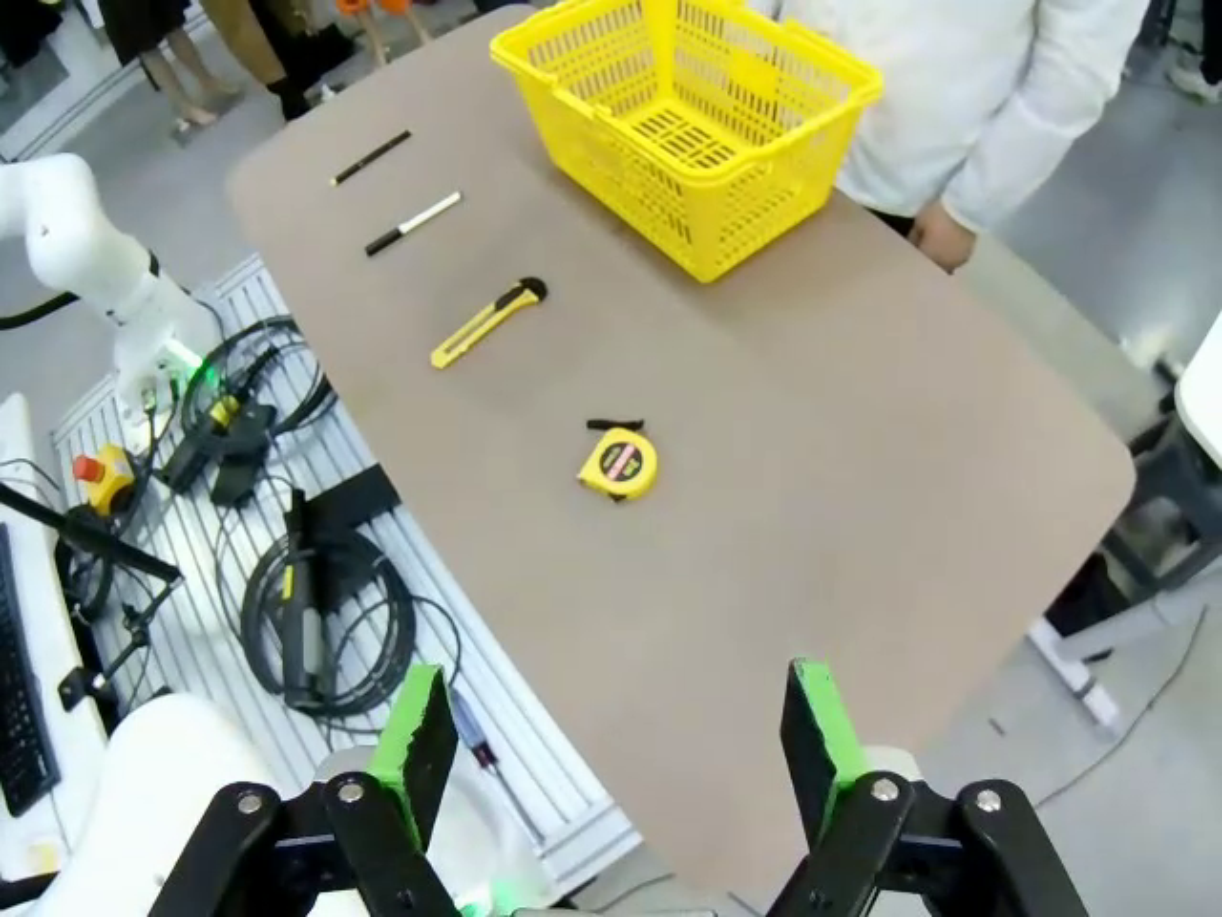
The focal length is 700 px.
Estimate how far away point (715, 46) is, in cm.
67.4
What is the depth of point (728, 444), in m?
0.626
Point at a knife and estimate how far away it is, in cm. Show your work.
Pixel: (489, 321)
Opposite edges: (430, 360), (544, 282)
Apparent size = √((544 - 430)² + (360 - 282)²) = 138 px
Real size ≈ 14.9 cm
Distance from the camera = focal length · real size / apparent size = 700 · 14.9 / 138 = 75.6 cm
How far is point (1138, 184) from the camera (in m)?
1.586
